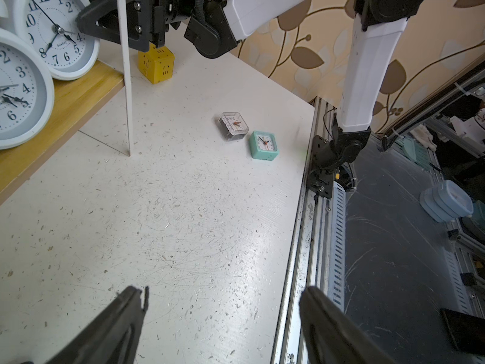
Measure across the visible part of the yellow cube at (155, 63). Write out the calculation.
Real size ≈ 8.7 cm
Endpoints: (141, 72), (173, 53)
Size in the image = √((173 − 141)² + (72 − 53)²) = 37 px
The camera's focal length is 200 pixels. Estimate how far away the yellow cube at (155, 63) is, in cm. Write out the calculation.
Distance = focal length × real size ÷ size in the image = 200 × 8.7 ÷ 37 = 47.0 cm
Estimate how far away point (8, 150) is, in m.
0.175
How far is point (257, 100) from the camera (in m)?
0.599
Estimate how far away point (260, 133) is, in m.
0.497
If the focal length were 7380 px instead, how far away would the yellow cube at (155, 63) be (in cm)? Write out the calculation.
Distance = focal length × real size ÷ size in the image = 7380 × 8.7 ÷ 37 = 1735.3 cm
